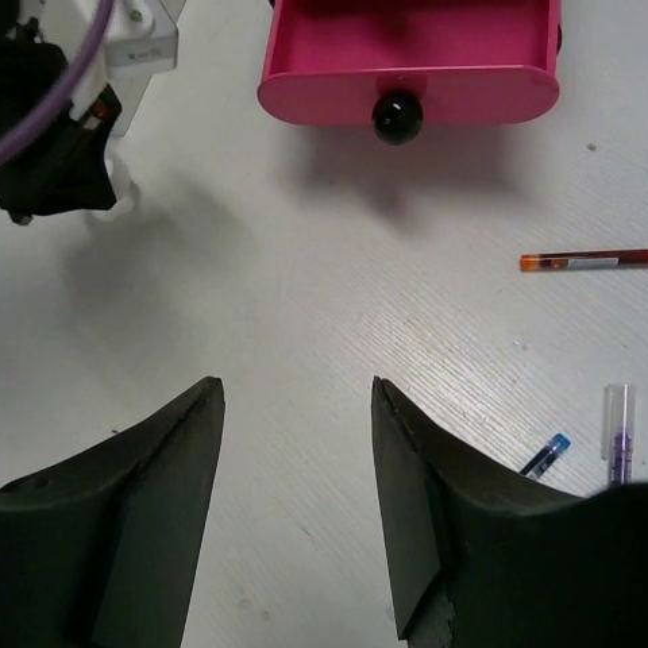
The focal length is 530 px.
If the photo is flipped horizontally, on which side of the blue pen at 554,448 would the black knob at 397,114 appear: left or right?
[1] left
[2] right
[2]
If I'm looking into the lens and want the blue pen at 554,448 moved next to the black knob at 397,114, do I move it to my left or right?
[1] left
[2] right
[2]
